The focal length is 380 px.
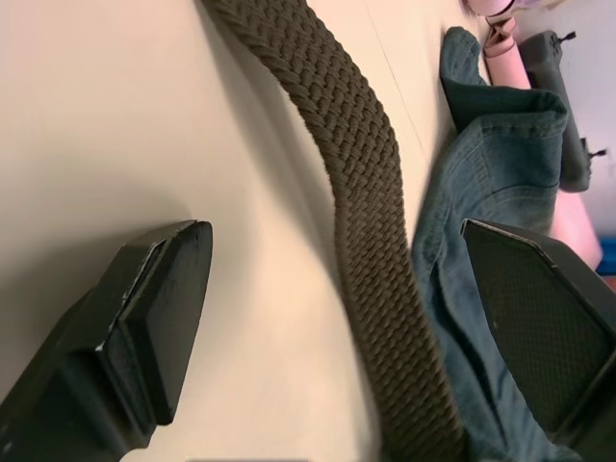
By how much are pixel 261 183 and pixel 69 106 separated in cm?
5.7

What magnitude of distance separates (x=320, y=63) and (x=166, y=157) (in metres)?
0.053

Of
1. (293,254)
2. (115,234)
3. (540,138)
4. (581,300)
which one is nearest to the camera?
(581,300)

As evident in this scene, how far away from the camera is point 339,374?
0.140m

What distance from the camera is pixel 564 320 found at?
2.55 inches

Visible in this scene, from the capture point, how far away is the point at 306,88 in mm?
112

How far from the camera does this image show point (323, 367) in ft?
0.438

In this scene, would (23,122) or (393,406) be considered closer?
(23,122)

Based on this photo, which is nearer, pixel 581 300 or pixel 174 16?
pixel 581 300

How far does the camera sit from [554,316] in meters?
0.067

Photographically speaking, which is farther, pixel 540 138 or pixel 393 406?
pixel 540 138

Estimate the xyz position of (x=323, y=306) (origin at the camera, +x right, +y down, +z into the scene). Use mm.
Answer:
(7, 28, 139)

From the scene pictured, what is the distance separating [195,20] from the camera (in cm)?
10.6

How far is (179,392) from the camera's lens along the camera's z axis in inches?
2.89

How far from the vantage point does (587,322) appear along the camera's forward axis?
0.061 meters

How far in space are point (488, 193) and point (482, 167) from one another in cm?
2.4

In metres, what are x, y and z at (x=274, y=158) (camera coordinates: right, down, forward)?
(-0.010, -0.024, 0.128)

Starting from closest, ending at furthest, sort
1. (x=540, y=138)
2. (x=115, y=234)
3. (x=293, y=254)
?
(x=115, y=234) → (x=293, y=254) → (x=540, y=138)

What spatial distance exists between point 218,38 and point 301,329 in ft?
0.311

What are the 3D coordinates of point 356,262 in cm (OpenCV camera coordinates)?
(2.0, 1.2, 14.6)

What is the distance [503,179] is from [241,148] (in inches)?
10.02

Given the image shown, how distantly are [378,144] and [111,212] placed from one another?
0.084 meters

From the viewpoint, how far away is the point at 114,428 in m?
0.060
